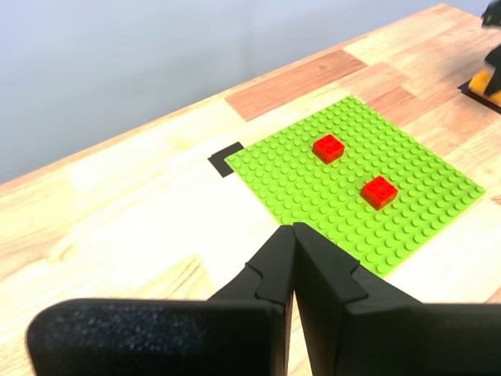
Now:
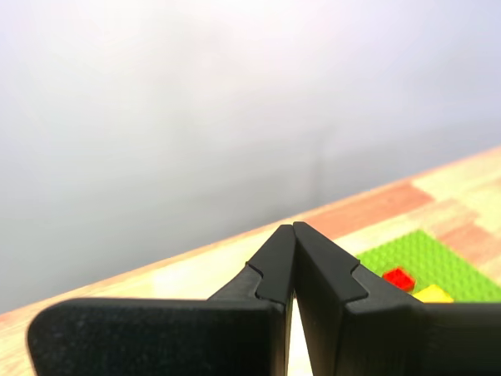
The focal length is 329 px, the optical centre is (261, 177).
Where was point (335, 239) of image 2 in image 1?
[266, 112]
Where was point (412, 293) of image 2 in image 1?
[341, 160]
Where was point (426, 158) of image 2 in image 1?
[359, 26]
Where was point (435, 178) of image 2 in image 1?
[368, 42]
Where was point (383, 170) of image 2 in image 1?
[316, 41]
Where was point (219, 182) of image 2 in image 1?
[137, 63]
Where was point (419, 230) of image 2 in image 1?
[349, 97]
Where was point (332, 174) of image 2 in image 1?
[263, 47]
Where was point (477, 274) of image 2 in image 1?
[400, 134]
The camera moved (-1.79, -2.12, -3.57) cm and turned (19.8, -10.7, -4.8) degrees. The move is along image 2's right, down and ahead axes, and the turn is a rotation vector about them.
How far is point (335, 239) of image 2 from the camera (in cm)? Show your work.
Match in image 1: (266, 112)
Lens distortion: small
Without the rotation = (266, 112) rotated by (-19.8, 10.7, 4.8) degrees = (329, 230)
Disparity in y = 230 − 239 = -9 px, too small to triangulate
Depth ≈ 56.8 cm
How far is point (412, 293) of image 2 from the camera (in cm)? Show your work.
Match in image 1: (341, 160)
Lens distortion: small
Without the rotation = (341, 160) rotated by (-19.8, 10.7, 4.8) degrees = (413, 290)
Disparity in y = 290 − 293 = -3 px, too small to triangulate
Depth ≈ 45.7 cm
